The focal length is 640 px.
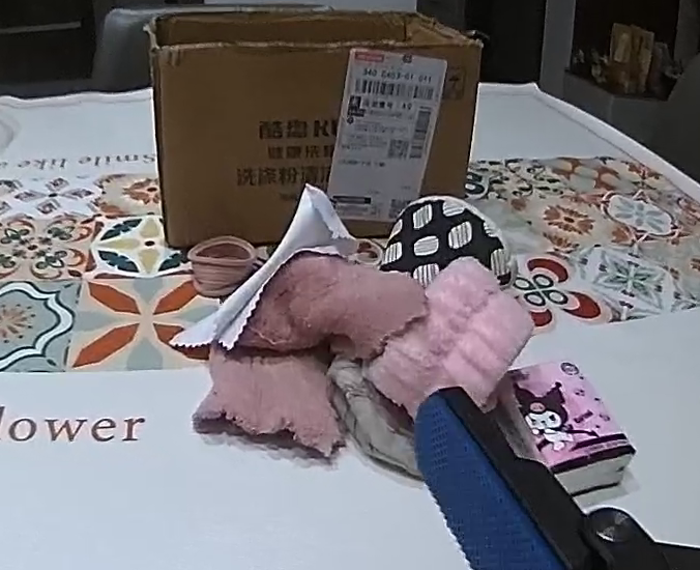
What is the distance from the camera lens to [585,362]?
0.38 meters

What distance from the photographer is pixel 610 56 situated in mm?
2535

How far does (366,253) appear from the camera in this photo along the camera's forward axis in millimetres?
469

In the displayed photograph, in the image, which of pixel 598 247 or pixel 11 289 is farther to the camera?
pixel 598 247

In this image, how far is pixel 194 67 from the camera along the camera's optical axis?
1.243ft

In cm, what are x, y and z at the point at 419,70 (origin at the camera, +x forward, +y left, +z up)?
(42.3, -5.3, 14.4)

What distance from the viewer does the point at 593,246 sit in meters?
0.51

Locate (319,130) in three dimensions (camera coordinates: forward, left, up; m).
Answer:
(0.426, 0.019, 0.104)

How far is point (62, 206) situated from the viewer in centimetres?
49.6

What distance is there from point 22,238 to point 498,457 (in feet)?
1.46

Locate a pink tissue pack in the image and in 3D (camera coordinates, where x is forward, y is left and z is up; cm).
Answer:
[576, 426], at (29.1, -11.2, -6.8)

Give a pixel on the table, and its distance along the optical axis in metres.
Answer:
[63, 545], 0.235 metres

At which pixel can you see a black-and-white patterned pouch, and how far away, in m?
(441, 239), 0.410 m

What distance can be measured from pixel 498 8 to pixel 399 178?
3260mm

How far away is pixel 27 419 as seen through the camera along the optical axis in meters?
0.29

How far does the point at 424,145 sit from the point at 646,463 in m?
0.27

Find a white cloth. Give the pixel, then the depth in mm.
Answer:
[271,279], 335 mm

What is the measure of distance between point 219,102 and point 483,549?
14.03 inches

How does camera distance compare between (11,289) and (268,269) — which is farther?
(11,289)

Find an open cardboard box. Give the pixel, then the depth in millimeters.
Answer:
[312, 120], 421 millimeters

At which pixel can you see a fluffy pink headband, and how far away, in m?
[462, 338], 0.273 m

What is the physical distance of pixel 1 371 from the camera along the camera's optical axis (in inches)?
12.50

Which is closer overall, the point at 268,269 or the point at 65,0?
the point at 268,269
